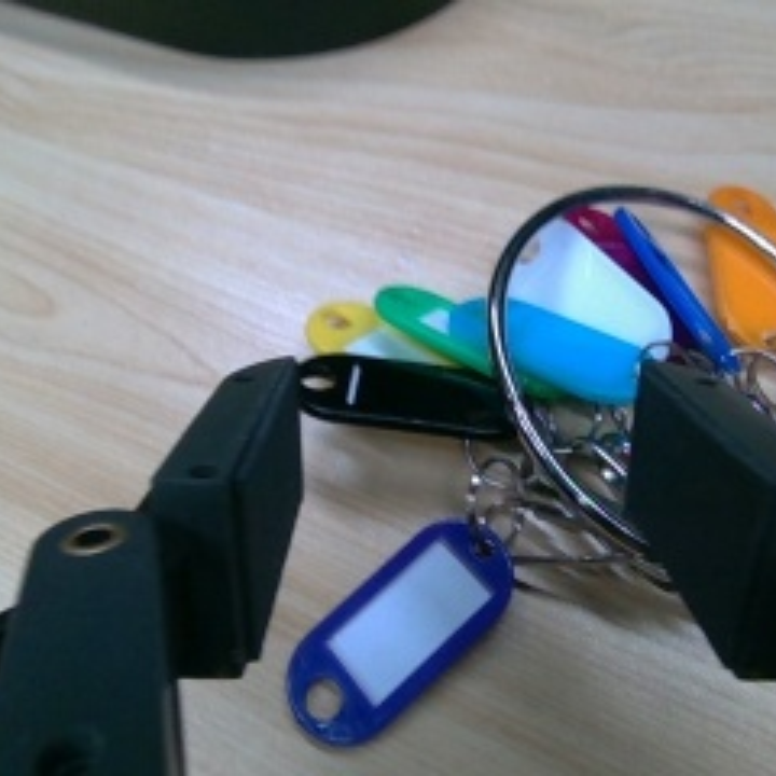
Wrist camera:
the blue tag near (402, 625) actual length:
47mm
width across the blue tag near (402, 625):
21mm
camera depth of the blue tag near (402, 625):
126mm
